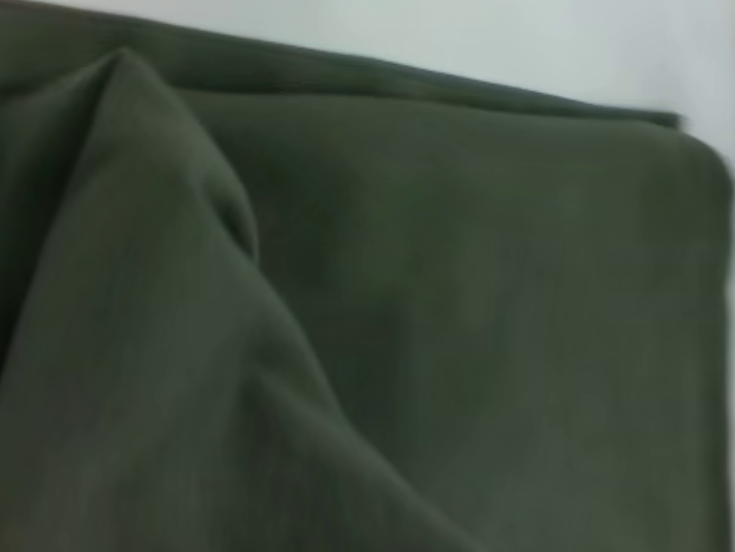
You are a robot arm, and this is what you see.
The point at <316, 48> from the point at <670, 69>, distance (centimeters)? Number only. 19.6
The point at <9, 267> from the point at <215, 22>, distance (centimeters)? Number only. 9.0
The point at <300, 117> from the point at <703, 460>, distance (centimeters)? Number only. 25.0
does the camera sit more than 18 centimeters from the point at <9, 267> Yes
Depth reading at the point at <670, 69> (centimeters)? Number only. 46.3
Of the two, the point at <703, 460> and the point at <215, 22>, which is closest to the camera? point at <215, 22>
